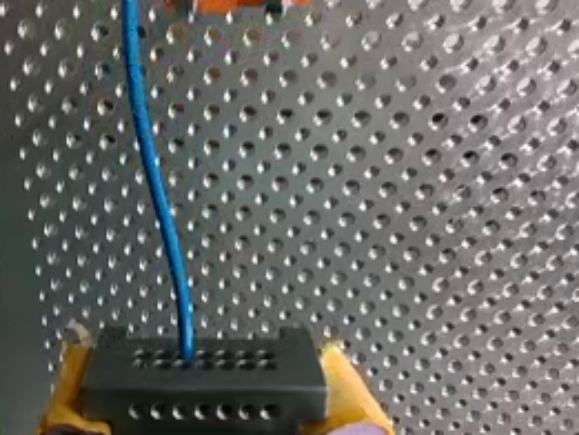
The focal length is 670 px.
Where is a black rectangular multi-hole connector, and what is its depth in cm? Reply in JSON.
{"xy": [247, 389], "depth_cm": 10.9}
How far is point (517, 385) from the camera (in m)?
0.434
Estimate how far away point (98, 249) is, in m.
0.422
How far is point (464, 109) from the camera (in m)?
0.351
